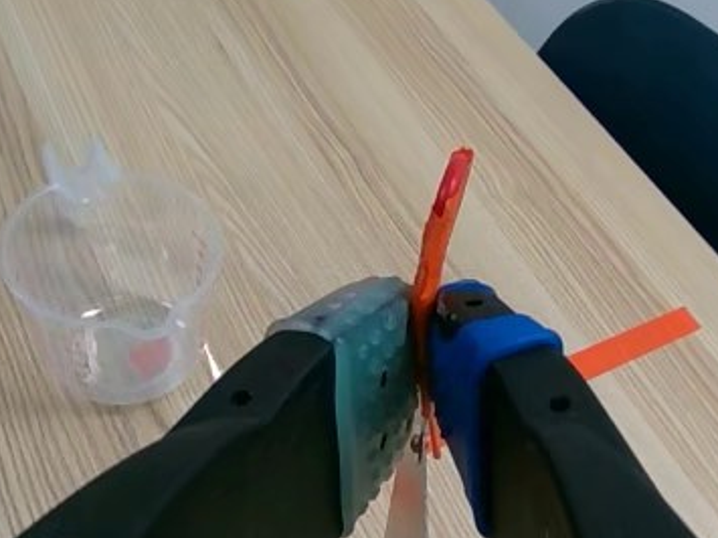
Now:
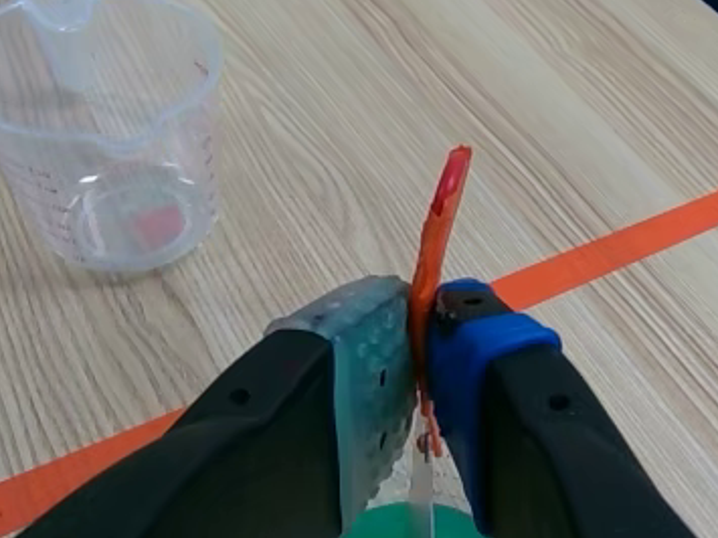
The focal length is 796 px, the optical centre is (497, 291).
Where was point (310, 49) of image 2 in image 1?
[280, 185]
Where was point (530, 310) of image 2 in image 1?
hidden
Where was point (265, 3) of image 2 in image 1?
[242, 134]
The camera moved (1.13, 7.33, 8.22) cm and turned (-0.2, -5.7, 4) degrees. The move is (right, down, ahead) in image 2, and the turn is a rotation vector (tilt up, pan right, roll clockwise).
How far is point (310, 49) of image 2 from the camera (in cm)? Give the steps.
Match in image 1: (280, 185)
Lens distortion: small
Without the rotation = (280, 185) rotated by (0.2, 5.7, -4) degrees = (356, 197)
Shift in y = 197 - 49 = 148 px
Pixels from centre = 197 - 291 = -94 px
Depth = (focal length × move down - pixels from centre × move ahead) / shift = (796 × 7.33 - (-94) × 8.22) / 148 = (5834.68 - (-772.68)) / 148 = 6607.36 / 148 = 44.6 cm
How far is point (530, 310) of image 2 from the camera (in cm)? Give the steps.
Match in image 1: hidden, so can't triangulate
Estimated depth ≈ 35.2 cm
